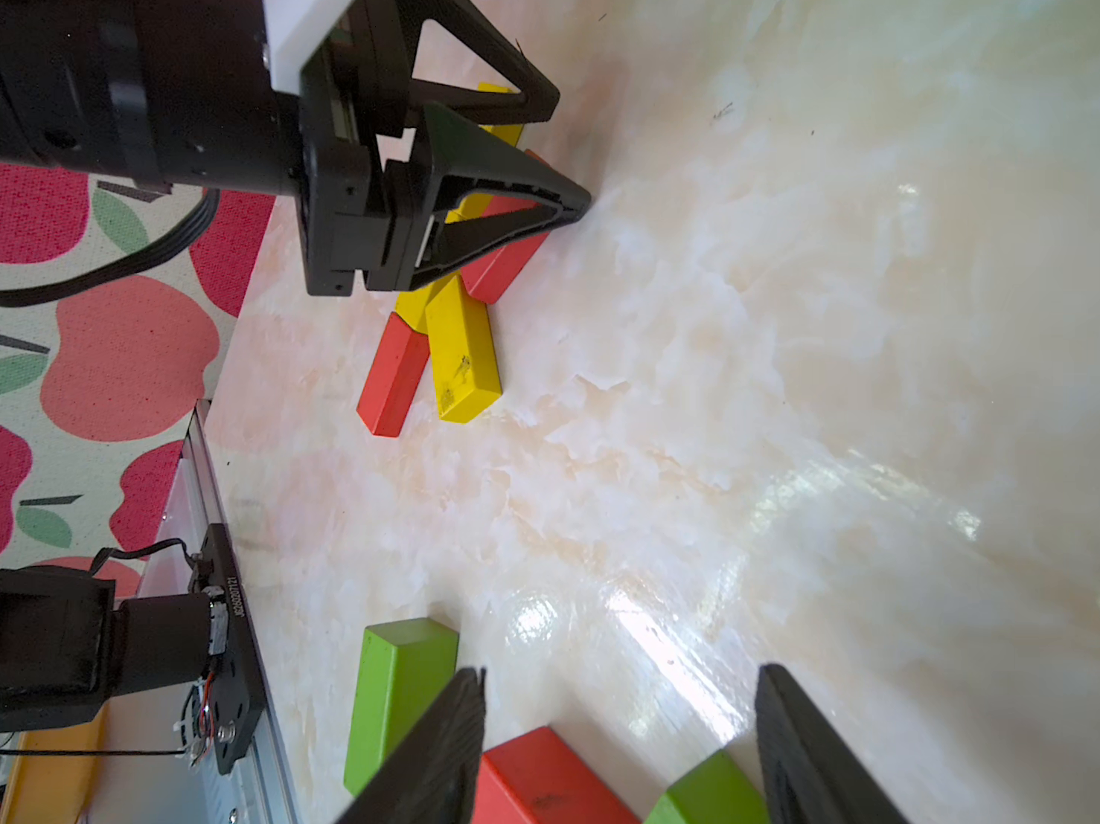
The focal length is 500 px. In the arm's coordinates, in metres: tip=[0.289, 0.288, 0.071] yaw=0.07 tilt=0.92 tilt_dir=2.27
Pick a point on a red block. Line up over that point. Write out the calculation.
Red block: at (399, 364)
Spot straight below the gripper: (749, 646)
Gap right in the image: about -0.182 m
Gap up in the image: about 0.112 m
Image right, in the arm's axes = (cos(yaw), sin(yaw)) = (cos(0.07), sin(0.07)) = (0.998, 0.070)
Image up, in the arm's axes = (-sin(yaw), cos(yaw)) = (-0.070, 0.998)
Move = gap right * image right + gap up * image up = -0.182 * (0.998, 0.070) + 0.112 * (-0.070, 0.998) = (-0.189, 0.099) m
Goal = tip + move = (0.289, 0.288) + (-0.189, 0.099) = (0.100, 0.387) m
Length of the move = sqrt((-0.189)^2 + 0.099^2) = 0.213 m
Lined up before the move (within 0.02 m)? 0.213 >= 0.02, so no
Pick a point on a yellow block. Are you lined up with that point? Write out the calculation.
Yellow block: at (458, 326)
Spot straight below the gripper: (749, 646)
Gap right in the image: about -0.127 m
Gap up in the image: about 0.117 m
Image right, in the arm's axes = (cos(yaw), sin(yaw)) = (cos(0.07), sin(0.07)) = (0.998, 0.070)
Image up, in the arm's axes = (-sin(yaw), cos(yaw)) = (-0.070, 0.998)
Move = gap right * image right + gap up * image up = -0.127 * (0.998, 0.070) + 0.117 * (-0.070, 0.998) = (-0.135, 0.108) m
Goal = tip + move = (0.289, 0.288) + (-0.135, 0.108) = (0.154, 0.396) m
Length of the move = sqrt((-0.135)^2 + 0.108^2) = 0.173 m
Lined up (within 0.02 m)? 0.173 >= 0.02, so no
